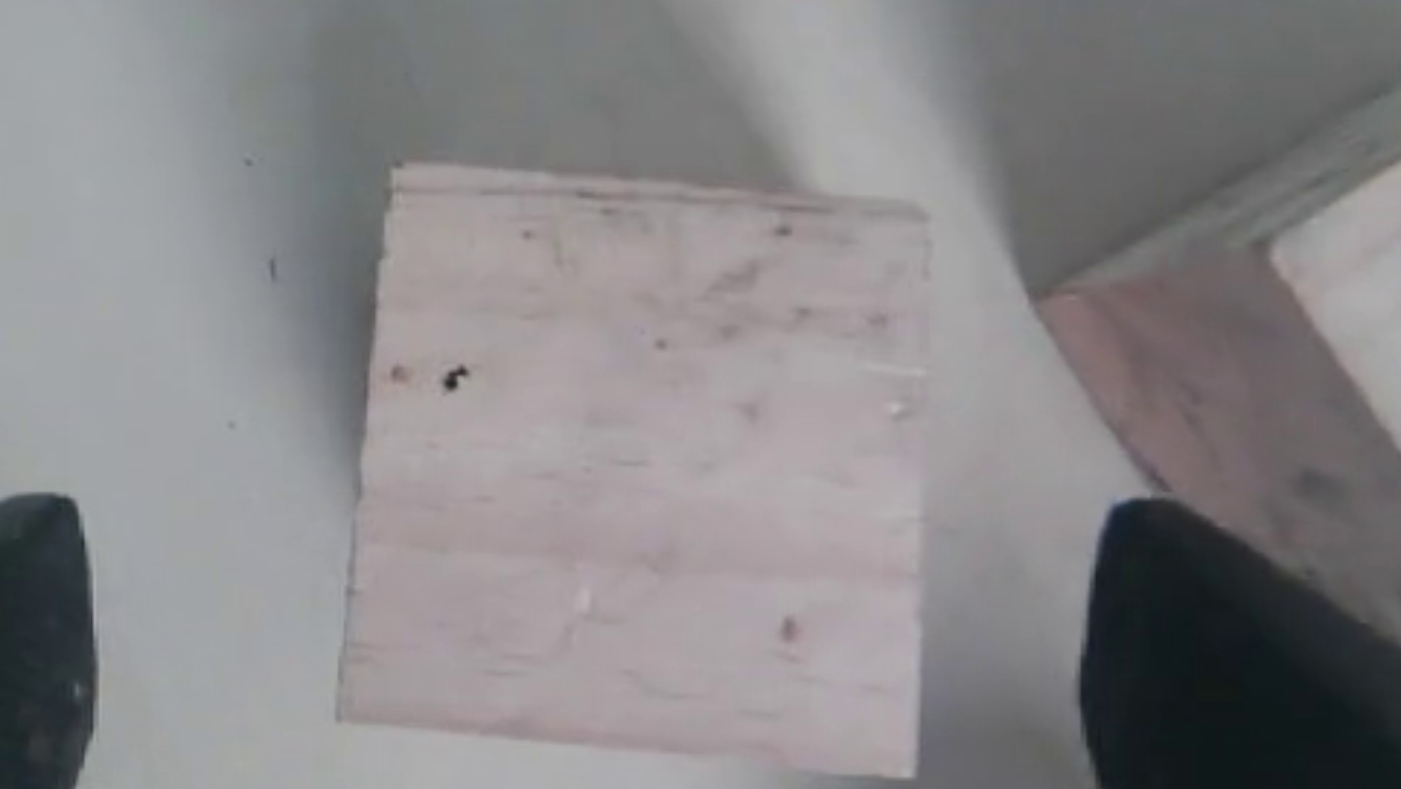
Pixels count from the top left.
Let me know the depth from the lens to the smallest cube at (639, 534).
15.2cm
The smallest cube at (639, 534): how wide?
6.0cm
